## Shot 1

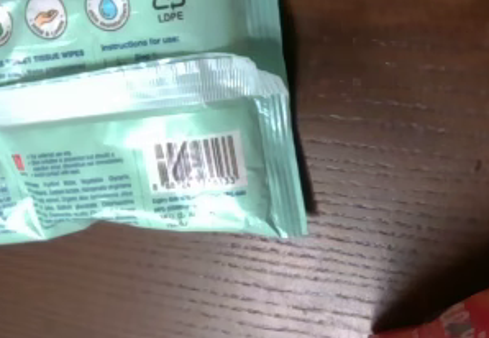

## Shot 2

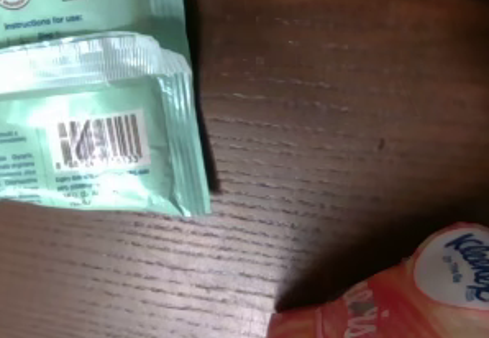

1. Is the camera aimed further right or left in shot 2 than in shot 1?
right
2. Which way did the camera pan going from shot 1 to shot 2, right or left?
right
